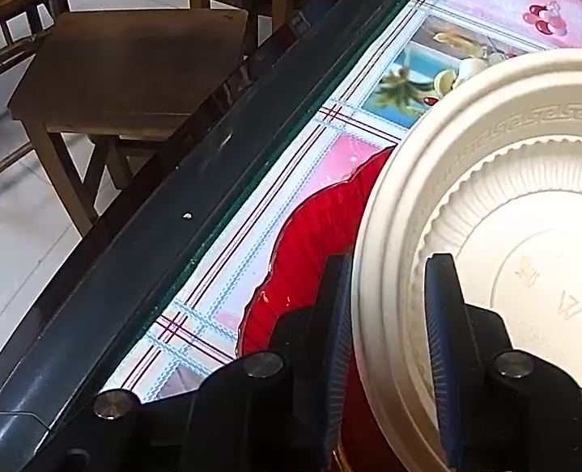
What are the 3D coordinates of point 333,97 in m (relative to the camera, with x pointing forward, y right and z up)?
(0.277, 0.024, 0.079)

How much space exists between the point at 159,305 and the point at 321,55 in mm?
184

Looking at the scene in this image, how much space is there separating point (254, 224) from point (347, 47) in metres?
0.146

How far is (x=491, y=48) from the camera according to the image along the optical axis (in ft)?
1.017

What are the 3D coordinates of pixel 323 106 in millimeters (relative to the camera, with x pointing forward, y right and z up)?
(273, 17, 73)

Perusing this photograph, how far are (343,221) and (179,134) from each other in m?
0.134

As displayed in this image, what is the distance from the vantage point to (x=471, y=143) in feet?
0.446

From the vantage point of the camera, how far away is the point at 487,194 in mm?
151

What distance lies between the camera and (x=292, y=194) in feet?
0.785

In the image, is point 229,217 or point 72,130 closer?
point 229,217

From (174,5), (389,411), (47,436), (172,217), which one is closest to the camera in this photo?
(389,411)

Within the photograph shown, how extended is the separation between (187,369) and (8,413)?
0.081 m

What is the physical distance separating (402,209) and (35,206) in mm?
1182

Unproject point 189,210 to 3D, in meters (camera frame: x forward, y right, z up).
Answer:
(0.229, -0.047, 0.011)

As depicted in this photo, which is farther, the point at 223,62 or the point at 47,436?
the point at 223,62

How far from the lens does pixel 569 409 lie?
0.065 metres

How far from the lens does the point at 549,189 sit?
0.151m

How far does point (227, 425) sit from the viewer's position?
2.88 inches

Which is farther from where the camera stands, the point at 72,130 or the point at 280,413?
the point at 72,130

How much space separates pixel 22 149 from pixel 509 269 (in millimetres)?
1227

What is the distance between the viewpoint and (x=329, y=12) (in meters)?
0.323

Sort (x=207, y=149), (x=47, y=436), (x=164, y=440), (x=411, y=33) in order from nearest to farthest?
1. (x=164, y=440)
2. (x=47, y=436)
3. (x=207, y=149)
4. (x=411, y=33)

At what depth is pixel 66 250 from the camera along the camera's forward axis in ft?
3.433
